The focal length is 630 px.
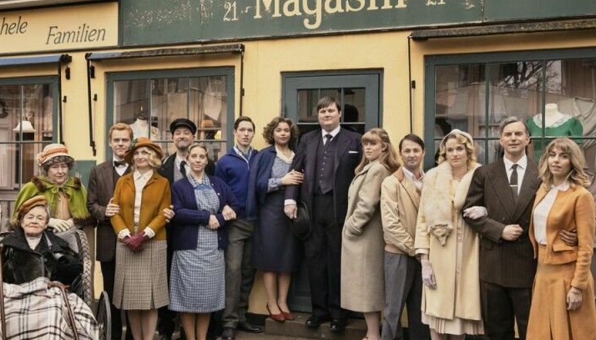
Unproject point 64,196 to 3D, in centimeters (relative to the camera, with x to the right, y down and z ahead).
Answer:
(-201, 23, 536)

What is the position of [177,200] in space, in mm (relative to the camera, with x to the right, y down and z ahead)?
(-1056, 271, 5474)

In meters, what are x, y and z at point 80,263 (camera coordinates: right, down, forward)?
(-1.62, 0.70, 4.65)

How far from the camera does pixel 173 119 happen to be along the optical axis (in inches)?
273

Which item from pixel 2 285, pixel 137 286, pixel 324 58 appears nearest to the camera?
pixel 2 285

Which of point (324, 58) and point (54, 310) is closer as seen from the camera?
point (54, 310)

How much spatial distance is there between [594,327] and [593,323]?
0.02 metres

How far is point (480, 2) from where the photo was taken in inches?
225

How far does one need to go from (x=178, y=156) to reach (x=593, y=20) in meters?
3.81

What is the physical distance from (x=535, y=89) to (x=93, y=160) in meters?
4.65

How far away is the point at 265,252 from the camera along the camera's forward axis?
5.83 m

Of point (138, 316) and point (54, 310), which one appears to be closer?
point (54, 310)

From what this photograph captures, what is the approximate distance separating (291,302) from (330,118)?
6.29 feet

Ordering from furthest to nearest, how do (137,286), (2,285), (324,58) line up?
(324,58), (137,286), (2,285)

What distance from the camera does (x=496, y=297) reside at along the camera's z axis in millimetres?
4531

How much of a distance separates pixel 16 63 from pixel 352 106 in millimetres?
3968

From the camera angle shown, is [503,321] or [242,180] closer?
[503,321]

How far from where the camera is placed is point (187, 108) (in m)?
6.83

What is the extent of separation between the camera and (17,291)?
4235 mm

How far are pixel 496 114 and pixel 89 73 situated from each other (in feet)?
14.3

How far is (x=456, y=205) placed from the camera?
4.65 m

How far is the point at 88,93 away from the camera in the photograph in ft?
23.1

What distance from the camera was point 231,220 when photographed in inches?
229
